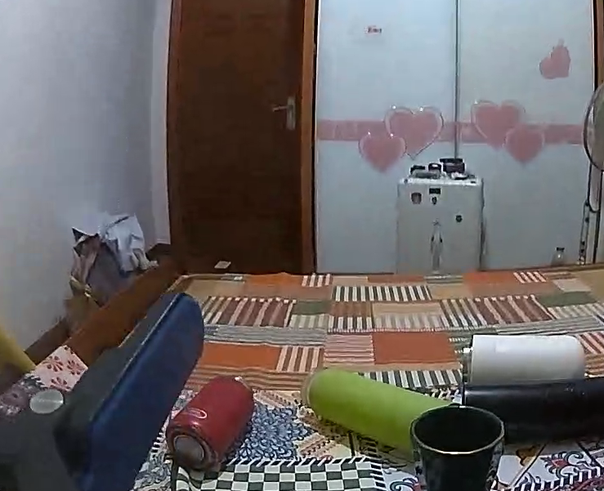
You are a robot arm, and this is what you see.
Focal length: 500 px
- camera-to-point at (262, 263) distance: 3.13m
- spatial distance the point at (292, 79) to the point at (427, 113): 0.94m
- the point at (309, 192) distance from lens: 2.43m
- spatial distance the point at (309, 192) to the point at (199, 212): 0.97m
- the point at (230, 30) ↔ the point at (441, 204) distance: 1.73m
